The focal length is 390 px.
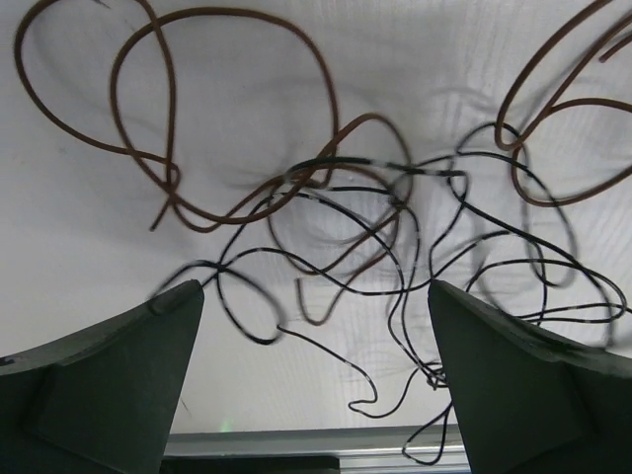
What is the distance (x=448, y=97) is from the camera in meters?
0.11

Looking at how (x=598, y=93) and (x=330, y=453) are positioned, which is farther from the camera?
(x=330, y=453)

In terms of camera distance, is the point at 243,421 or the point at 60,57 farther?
the point at 243,421

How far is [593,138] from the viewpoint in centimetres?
12.1

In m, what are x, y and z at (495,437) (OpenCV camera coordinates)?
(0.043, 0.048, 0.094)

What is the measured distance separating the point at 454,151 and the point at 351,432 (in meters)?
0.23

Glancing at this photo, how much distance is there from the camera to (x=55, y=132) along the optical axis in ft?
0.39

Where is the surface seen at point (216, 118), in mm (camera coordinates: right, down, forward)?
(-31, -38, 116)

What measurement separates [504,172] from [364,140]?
0.162 feet

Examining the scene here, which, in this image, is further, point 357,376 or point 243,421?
point 243,421

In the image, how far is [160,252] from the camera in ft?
0.51

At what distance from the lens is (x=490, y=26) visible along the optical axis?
9.9cm

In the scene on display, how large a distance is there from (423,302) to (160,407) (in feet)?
0.38

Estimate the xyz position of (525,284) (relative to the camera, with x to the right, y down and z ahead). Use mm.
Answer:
(91, 18, 169)

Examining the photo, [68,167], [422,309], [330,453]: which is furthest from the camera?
[330,453]

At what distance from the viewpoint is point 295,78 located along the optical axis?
109mm

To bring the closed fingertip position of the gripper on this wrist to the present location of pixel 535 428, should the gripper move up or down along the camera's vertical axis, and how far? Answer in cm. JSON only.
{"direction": "down", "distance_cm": 2.0}

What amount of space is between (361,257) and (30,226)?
0.13 m

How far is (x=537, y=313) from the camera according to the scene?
183 mm

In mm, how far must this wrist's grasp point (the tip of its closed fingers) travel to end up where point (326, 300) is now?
28

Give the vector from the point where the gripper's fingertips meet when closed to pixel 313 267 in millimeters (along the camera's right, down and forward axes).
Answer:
(0, -7, 11)

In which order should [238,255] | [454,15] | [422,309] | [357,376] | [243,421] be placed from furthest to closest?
1. [243,421]
2. [357,376]
3. [422,309]
4. [238,255]
5. [454,15]

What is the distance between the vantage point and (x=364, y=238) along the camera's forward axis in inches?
5.89

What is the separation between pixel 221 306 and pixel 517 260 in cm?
13.0

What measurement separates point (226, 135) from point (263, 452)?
0.896ft

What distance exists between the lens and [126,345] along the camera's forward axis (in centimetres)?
9.1

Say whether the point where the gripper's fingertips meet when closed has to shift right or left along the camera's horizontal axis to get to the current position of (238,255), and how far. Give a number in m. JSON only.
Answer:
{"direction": "left", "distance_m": 0.030}
